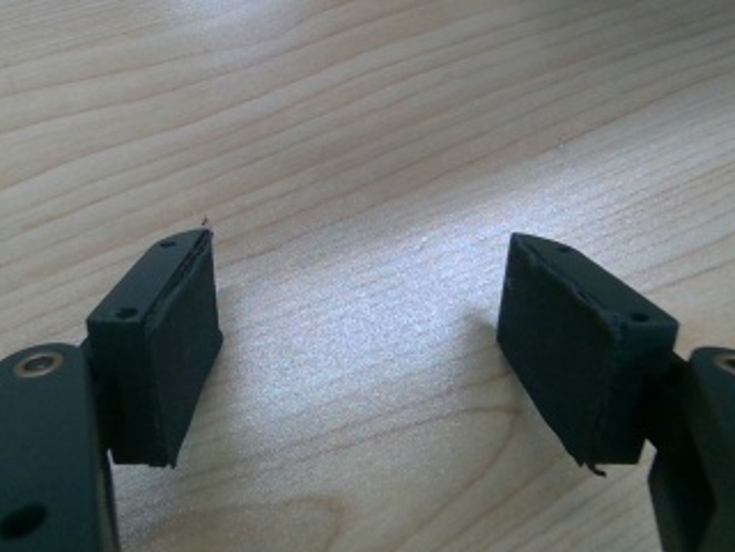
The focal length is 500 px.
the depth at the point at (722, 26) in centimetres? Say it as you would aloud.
seventeen centimetres
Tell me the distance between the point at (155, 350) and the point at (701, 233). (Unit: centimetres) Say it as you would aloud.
thirteen centimetres
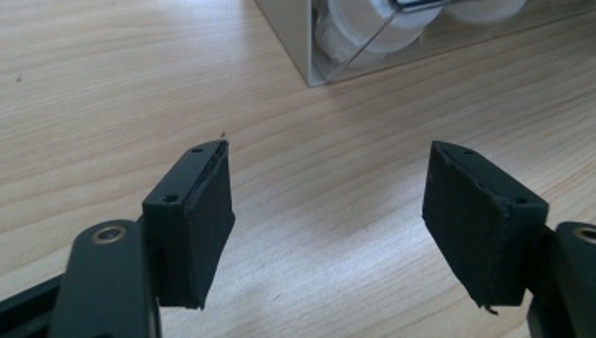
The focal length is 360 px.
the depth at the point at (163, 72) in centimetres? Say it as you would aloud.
twenty-one centimetres
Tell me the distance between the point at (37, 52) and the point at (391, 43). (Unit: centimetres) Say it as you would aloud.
twenty centimetres
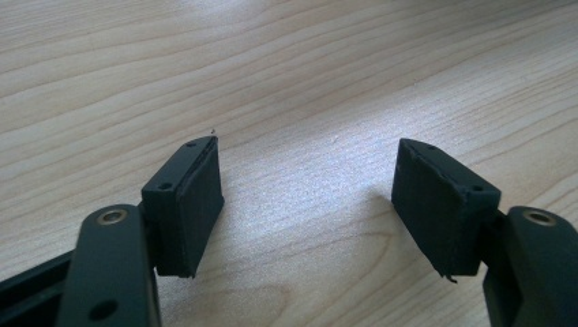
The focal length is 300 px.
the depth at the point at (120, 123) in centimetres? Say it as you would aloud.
twelve centimetres
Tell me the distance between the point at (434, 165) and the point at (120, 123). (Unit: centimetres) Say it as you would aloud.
twelve centimetres
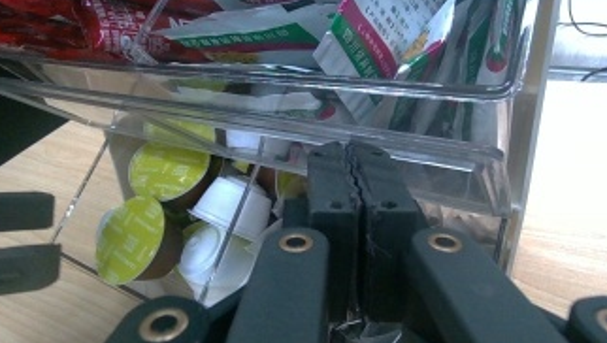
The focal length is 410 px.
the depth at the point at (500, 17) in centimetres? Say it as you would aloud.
eleven centimetres
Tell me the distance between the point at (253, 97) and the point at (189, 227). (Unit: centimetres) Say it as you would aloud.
fourteen centimetres
